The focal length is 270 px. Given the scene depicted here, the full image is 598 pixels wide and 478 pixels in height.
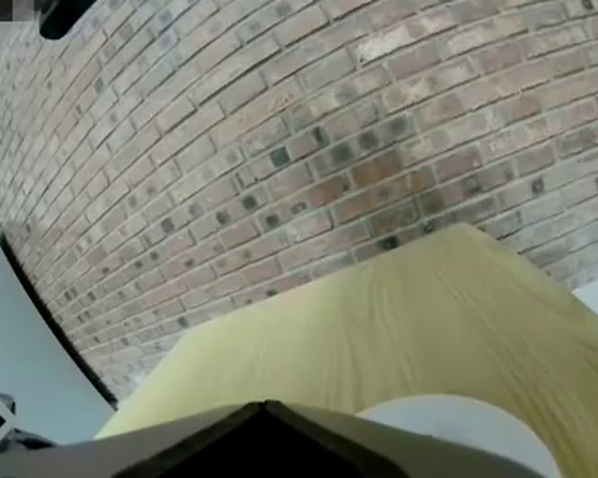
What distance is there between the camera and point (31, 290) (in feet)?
3.212

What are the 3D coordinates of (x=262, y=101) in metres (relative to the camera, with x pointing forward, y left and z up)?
(0.592, 0.078, 0.320)

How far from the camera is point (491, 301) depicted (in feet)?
0.759

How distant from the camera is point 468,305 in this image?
24.5 centimetres

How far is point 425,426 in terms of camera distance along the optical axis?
144 millimetres

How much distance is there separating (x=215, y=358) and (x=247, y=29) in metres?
0.695

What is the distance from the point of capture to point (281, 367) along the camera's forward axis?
0.961 feet

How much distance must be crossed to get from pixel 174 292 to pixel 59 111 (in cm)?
74.1

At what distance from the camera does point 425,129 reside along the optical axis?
0.558 metres

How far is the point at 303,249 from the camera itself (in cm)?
68.9

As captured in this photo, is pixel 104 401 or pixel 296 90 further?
pixel 104 401

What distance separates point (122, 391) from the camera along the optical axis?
3.530 feet

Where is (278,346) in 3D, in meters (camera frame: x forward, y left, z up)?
(0.341, 0.026, -0.143)

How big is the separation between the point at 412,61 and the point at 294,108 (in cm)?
27.6

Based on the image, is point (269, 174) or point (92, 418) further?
point (92, 418)

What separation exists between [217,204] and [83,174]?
20.14 inches

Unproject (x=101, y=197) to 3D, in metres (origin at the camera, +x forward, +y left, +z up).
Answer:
(0.739, 0.635, 0.148)

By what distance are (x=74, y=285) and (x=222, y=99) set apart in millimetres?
969

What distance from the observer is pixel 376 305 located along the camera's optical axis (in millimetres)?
329

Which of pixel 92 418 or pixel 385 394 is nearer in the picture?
pixel 385 394

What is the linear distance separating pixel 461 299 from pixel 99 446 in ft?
1.006

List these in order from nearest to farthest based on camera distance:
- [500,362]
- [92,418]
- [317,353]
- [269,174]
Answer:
1. [500,362]
2. [317,353]
3. [269,174]
4. [92,418]

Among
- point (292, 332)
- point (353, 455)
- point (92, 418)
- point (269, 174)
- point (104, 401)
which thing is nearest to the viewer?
point (353, 455)
